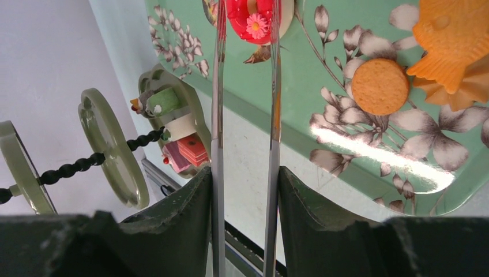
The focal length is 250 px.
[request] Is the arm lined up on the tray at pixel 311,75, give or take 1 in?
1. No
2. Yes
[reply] 1
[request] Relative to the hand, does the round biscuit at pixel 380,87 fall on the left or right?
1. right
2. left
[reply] 1
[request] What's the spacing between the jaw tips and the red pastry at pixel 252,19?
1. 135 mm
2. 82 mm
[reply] 1
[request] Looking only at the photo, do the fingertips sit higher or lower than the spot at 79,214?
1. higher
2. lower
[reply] 1
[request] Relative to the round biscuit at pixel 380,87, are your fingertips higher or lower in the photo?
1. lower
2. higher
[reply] 1
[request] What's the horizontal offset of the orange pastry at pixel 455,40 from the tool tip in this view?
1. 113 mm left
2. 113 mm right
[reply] 2
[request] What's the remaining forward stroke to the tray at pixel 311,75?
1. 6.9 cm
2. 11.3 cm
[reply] 2
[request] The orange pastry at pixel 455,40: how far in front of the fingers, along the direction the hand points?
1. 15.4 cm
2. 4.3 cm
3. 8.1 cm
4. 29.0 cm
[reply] 2
